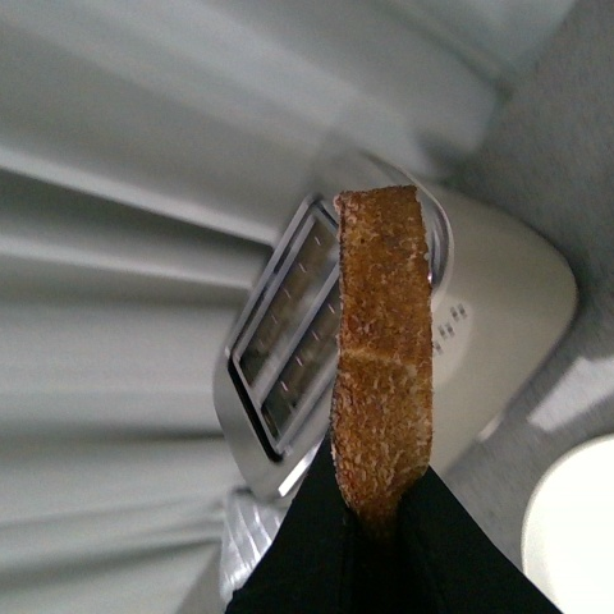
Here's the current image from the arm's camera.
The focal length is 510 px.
the bread @ (x=383, y=393) width, estimated	14 millimetres
